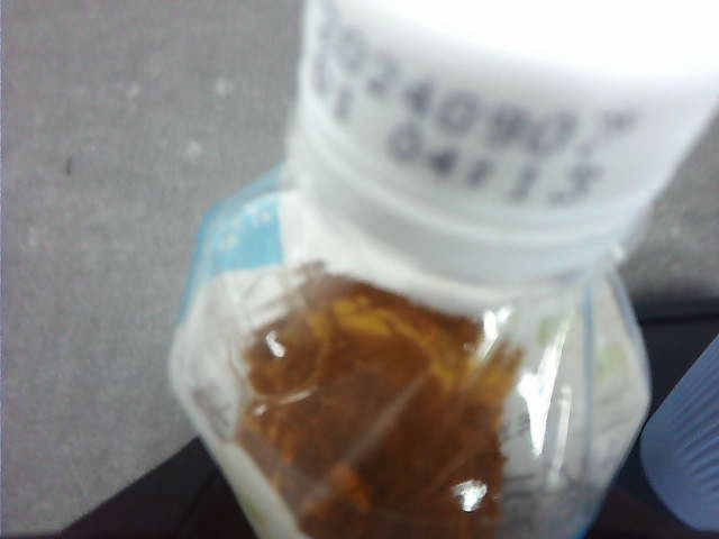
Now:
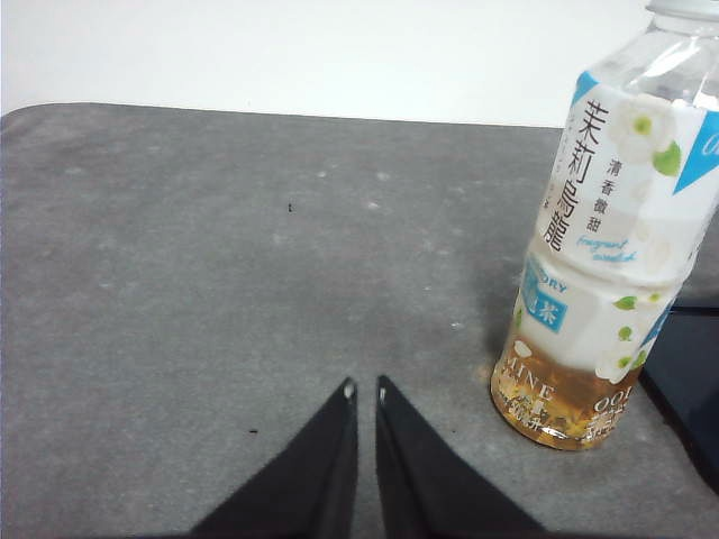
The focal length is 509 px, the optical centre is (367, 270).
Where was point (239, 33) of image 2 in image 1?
out of view
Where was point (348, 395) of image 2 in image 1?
on the gripper
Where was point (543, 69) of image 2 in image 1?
out of view
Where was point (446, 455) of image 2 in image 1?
on the gripper
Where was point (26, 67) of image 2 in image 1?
out of view
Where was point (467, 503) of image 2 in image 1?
on the gripper
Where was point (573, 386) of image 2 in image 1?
out of view
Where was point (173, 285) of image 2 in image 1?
out of view
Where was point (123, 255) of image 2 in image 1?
out of view
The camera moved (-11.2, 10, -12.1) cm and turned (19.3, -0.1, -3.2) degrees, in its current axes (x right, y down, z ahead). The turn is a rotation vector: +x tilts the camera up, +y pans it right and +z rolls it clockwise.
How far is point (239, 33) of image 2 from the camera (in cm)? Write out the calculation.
Same point in image 1: out of view, so can't triangulate
Depth ≈ 64.0 cm
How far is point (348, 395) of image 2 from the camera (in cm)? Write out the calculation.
Same point in image 1: it moves with the camera, so can't triangulate
Depth ≈ 11.0 cm
